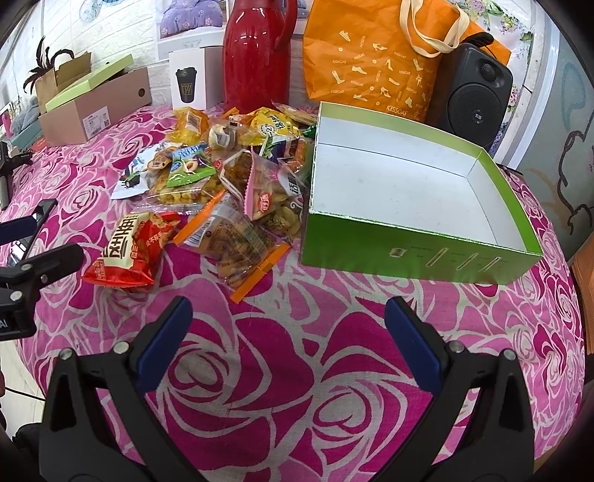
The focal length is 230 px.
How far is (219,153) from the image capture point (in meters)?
0.235

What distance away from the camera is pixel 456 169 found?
29.3cm

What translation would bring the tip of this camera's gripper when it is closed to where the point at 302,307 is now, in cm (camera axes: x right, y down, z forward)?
(1.1, 2.0, 3.9)

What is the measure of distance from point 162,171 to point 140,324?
16.4 cm

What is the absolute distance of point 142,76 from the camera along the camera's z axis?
1.395ft

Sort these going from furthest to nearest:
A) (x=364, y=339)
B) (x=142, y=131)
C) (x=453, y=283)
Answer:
1. (x=142, y=131)
2. (x=453, y=283)
3. (x=364, y=339)

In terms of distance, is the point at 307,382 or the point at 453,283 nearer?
the point at 307,382

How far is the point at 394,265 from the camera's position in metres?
0.175

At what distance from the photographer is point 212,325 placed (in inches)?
5.99

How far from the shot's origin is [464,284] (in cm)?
18.3

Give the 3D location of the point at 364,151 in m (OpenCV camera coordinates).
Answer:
(0.115, -0.123, 0.314)

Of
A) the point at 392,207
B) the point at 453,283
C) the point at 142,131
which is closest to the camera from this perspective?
the point at 453,283

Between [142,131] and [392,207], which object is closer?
[392,207]

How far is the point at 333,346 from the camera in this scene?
14.7 centimetres

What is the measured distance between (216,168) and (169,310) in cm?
16.1

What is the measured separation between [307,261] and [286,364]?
8.6 cm

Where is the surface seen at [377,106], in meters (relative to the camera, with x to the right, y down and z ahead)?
(0.169, -0.238, 0.355)

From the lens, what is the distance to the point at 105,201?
23.0 centimetres

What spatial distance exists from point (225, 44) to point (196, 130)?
0.214 metres

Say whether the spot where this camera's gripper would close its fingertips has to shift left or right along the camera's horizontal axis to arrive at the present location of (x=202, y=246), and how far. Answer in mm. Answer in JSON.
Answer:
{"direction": "left", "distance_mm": 63}

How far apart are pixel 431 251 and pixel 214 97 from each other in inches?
19.77

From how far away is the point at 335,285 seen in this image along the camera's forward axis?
18.3cm

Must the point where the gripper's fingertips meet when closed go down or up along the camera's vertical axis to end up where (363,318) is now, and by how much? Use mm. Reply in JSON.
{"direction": "down", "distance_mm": 30}

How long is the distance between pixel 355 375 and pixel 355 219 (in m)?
0.109

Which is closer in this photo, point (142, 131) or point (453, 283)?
point (453, 283)

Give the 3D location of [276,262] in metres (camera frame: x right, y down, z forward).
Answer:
(-0.009, 0.025, 0.195)

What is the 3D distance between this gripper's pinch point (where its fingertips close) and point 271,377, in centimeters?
6.1
